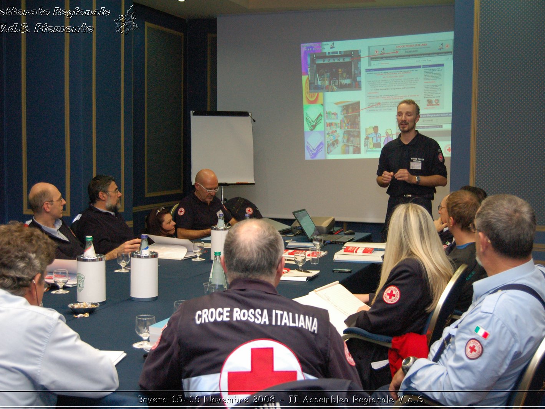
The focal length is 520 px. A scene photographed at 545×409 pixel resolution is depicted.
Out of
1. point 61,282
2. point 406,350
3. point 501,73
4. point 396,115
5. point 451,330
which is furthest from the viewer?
point 396,115

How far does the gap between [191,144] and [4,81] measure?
8.18 ft

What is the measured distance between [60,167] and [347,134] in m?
3.30

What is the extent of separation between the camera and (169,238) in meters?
3.50

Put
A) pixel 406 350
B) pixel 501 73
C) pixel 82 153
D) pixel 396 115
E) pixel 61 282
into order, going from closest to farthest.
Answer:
pixel 406 350 → pixel 61 282 → pixel 501 73 → pixel 82 153 → pixel 396 115

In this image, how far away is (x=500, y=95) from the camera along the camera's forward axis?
3904 millimetres

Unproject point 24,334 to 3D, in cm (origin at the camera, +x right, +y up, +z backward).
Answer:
(-62, -32, -131)

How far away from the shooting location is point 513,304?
1483 millimetres

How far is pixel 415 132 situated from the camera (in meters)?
4.91

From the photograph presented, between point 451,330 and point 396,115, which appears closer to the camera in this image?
point 451,330

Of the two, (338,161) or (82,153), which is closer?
(82,153)

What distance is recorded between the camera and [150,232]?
168 inches

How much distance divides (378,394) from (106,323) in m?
1.06

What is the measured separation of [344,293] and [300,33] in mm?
4712

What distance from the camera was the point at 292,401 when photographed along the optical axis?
39.3 inches

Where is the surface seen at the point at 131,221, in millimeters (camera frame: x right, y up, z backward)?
(-1440, -175, -5369)

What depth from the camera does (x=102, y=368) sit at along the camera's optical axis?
4.58 feet

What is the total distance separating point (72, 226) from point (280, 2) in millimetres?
3888

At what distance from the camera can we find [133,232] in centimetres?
645

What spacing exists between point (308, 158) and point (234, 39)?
184 cm

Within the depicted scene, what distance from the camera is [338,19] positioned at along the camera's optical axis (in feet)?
20.6

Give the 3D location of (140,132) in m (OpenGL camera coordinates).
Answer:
(-1.65, 0.90, -6.54)

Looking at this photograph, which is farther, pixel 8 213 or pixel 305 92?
pixel 305 92
